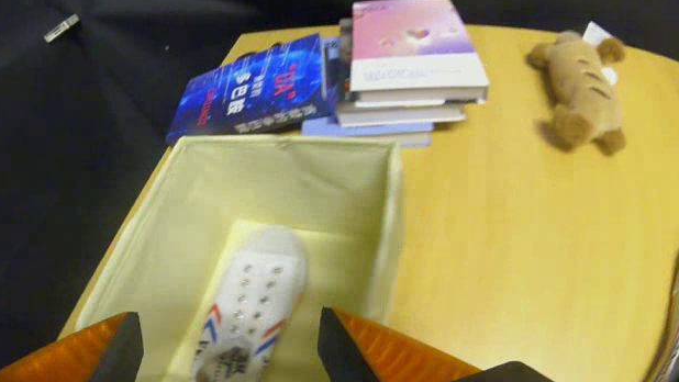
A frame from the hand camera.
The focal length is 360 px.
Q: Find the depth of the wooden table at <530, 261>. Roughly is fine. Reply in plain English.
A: Approximately 34 centimetres.
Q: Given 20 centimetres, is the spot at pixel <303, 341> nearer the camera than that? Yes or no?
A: No.
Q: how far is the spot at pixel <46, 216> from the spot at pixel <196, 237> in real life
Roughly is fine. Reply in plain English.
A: Best guess: 64 centimetres.
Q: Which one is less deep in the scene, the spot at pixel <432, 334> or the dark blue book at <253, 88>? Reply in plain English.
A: The spot at pixel <432, 334> is closer.
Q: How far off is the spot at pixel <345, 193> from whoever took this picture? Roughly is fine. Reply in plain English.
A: Its depth is about 31 centimetres.
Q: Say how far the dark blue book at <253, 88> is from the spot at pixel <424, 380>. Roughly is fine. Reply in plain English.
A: approx 48 centimetres
